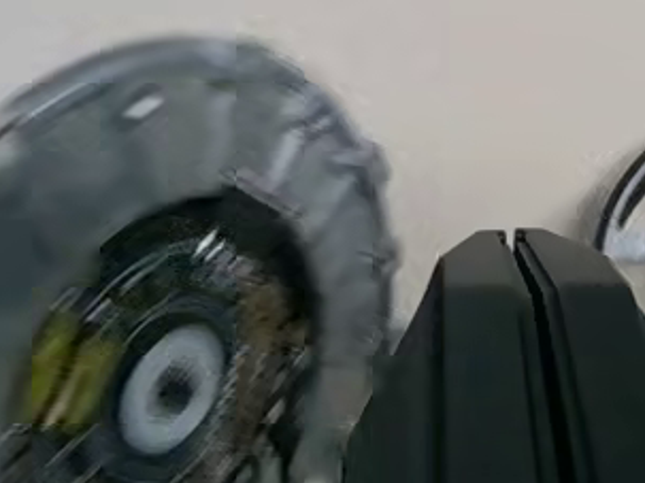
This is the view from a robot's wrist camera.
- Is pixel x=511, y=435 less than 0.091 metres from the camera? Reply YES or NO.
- YES.
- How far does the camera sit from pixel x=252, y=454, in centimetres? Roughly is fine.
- About 13 centimetres.
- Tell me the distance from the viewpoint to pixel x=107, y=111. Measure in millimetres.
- About 94 millimetres.
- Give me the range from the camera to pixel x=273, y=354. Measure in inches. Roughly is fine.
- About 5 inches.
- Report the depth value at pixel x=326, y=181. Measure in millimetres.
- About 130 millimetres.
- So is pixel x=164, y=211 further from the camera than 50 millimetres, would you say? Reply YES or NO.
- YES.
